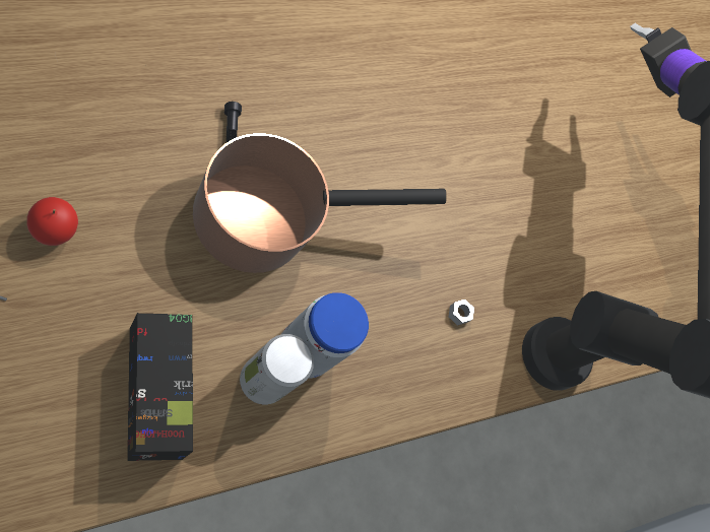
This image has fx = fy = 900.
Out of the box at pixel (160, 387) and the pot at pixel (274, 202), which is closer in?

box

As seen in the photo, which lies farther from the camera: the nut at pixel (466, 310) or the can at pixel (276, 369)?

nut

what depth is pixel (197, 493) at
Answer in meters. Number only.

1.1

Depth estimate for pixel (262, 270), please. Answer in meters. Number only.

1.2

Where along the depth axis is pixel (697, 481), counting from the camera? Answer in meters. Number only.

2.3

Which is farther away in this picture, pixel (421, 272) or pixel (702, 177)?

pixel (421, 272)

